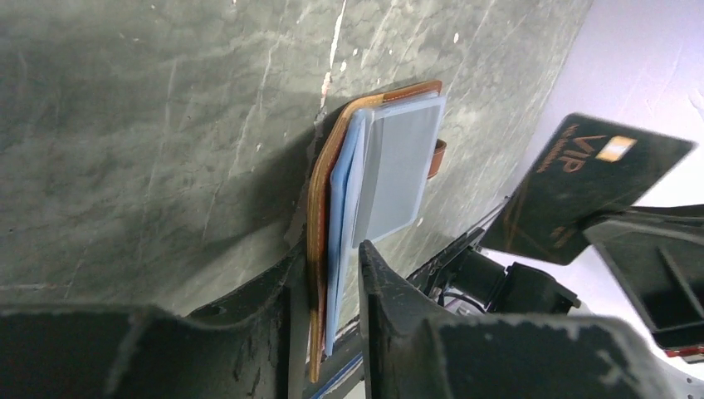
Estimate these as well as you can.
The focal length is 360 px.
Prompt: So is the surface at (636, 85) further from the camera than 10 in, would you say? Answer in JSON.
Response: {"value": true}

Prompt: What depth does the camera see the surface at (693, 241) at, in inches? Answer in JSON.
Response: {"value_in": 6.4}

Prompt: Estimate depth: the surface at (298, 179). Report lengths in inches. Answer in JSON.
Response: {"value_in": 6.4}

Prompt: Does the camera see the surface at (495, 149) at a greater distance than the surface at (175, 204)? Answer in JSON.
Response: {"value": true}

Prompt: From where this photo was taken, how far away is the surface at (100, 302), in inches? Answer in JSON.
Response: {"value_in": 4.4}

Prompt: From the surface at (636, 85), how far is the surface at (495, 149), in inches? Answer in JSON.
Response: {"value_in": 13.7}

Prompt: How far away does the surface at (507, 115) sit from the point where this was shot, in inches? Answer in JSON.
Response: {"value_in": 16.8}

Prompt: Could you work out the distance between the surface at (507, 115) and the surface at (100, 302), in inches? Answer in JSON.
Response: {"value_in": 17.1}

